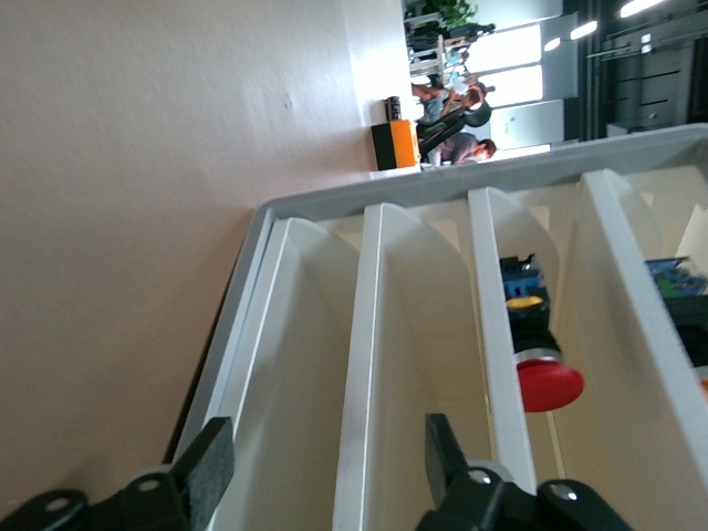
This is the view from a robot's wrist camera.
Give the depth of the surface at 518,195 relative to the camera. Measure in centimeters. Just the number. 27.5
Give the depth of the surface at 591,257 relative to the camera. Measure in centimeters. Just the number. 24.2
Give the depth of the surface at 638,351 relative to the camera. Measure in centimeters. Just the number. 18.7
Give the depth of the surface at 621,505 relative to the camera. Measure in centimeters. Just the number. 21.3
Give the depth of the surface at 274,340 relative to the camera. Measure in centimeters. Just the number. 25.4
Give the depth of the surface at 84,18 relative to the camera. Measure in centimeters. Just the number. 17.6
